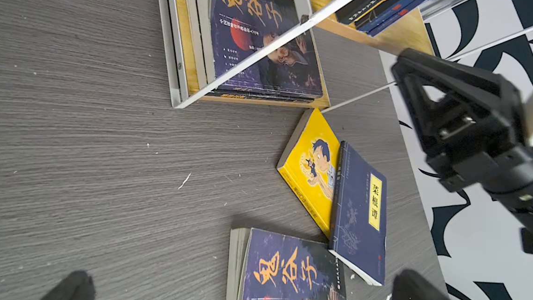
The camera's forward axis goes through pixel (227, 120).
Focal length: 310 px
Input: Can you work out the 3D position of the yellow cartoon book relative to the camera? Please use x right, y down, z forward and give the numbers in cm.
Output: 10.6, 7.3, 49.0
